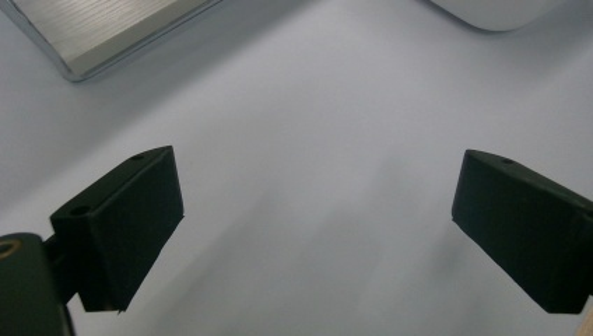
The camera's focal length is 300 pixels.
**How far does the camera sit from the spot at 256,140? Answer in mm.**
It's 146 mm away.

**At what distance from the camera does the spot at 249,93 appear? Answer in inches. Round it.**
Depth: 6 in.

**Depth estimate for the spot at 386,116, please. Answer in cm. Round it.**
Its depth is about 15 cm.

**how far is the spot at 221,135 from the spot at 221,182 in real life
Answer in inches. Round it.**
Around 1 in.

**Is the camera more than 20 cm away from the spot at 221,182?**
No

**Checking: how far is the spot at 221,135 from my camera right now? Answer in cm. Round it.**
It's about 15 cm away.

